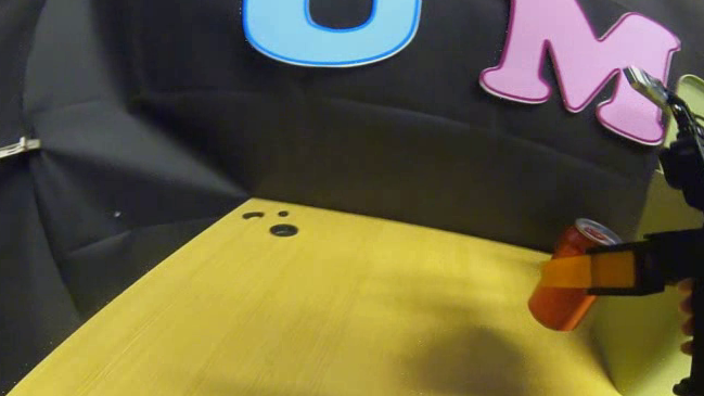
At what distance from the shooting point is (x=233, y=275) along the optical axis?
1.599 feet

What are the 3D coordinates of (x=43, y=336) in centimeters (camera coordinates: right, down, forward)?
(-66.9, 28.2, 47.0)

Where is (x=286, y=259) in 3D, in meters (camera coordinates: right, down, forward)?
(-0.107, 0.113, 0.551)

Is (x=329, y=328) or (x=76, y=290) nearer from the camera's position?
(x=329, y=328)

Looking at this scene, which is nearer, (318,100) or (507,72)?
(507,72)

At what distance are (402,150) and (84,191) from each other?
64.5cm

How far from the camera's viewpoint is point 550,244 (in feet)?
2.119

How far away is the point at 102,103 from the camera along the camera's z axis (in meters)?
0.574

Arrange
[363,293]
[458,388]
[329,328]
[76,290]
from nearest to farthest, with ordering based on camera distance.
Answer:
[458,388] < [329,328] < [363,293] < [76,290]

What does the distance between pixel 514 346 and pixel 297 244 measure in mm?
409

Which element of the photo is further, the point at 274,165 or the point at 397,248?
the point at 274,165

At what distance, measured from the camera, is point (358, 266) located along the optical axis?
55.4cm

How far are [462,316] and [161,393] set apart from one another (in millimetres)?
401

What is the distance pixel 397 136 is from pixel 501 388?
1.574 ft

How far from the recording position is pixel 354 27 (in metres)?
0.527

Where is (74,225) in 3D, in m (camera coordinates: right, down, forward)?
(-0.576, 0.022, 0.561)

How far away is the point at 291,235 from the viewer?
2.110 ft

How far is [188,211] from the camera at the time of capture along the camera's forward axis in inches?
28.65

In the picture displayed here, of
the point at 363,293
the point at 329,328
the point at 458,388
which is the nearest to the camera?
the point at 458,388

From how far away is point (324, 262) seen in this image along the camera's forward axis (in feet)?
1.823

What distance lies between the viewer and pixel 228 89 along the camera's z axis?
24.24 inches

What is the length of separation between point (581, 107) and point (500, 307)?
1.365ft

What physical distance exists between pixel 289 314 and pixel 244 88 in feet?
1.546
